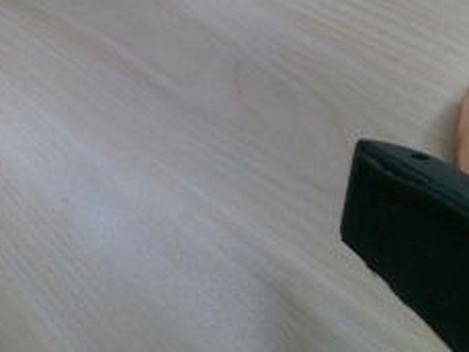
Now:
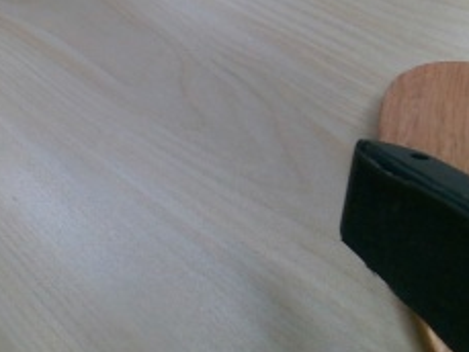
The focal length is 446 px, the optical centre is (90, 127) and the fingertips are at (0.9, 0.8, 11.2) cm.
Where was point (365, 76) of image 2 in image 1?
[436, 79]
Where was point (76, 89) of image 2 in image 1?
[127, 87]
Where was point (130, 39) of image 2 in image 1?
[180, 37]
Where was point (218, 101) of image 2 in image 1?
[277, 103]
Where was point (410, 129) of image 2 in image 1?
out of view
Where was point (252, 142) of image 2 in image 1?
[316, 146]
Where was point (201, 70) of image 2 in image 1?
[258, 70]
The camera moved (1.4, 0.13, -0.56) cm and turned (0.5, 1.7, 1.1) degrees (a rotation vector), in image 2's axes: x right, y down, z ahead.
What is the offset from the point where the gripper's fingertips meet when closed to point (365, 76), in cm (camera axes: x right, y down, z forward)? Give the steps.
Same point in image 1: (436, 79)
Lens distortion: small
Without the rotation = (436, 79) rotated by (-0.5, -1.7, -1.1) degrees = (414, 78)
Shift in x = 414 − 365 = 49 px
Pixels from centre = 414 − 90 = 324 px
Depth = (focal length × move right − pixels from centre × move ahead) ÷ shift = (446 × 1.4 − 324 × (-0.56)) ÷ 49 = (624.4 − (-181.44)) ÷ 49 = 805.84 ÷ 49 = 16.4 cm
Right of the camera = (x − centre x) × depth ÷ focal length = (365 − 90) × 16.4 ÷ 446 = 10.1 cm
Down from the camera = (y − centre y) × depth ÷ focal length = (76 − 127) × 16.4 ÷ 446 = -1.9 cm
Offset = (right, down, depth) − fingertips = (10.1, -1.9, 16.4) − (0.9, 0.8, 11.2) = (9.2, -2.7, 5.2) cm
Between the fingers? no
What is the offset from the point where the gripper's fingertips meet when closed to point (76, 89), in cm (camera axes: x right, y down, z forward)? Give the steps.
Same point in image 1: (127, 87)
Lens distortion: small
Without the rotation = (127, 87) rotated by (-0.5, -1.7, -1.1) degrees = (113, 90)
Shift in x = 113 − 76 = 37 px
Pixels from centre = 113 − 90 = 23 px
Depth = (focal length × move right − pixels from centre × move ahead) ÷ shift = (446 × 1.4 − 23 × (-0.56)) ÷ 37 = (624.4 − (-12.88)) ÷ 37 = 637.28 ÷ 37 = 17.2 cm
Right of the camera = (x − centre x) × depth ÷ focal length = (76 − 90) × 17.2 ÷ 446 = -0.5 cm
Down from the camera = (y − centre y) × depth ÷ focal length = (89 − 127) × 17.2 ÷ 446 = -1.5 cm
Offset = (right, down, depth) − fingertips = (-0.5, -1.5, 17.2) − (0.9, 0.8, 11.2) = (-1.4, -2.3, 6.0) cm
Between the fingers? no
